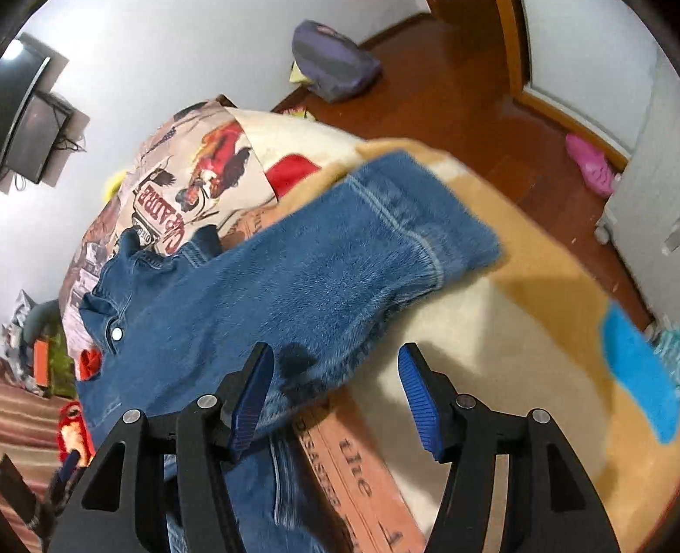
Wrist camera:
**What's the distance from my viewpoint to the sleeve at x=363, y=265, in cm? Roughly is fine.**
13 cm

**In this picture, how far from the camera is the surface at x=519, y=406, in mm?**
94 mm

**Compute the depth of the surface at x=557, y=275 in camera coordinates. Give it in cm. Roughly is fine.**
12 cm

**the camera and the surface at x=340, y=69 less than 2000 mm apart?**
yes

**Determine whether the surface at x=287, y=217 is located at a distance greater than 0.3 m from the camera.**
no

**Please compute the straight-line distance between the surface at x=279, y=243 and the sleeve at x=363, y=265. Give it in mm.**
55 mm

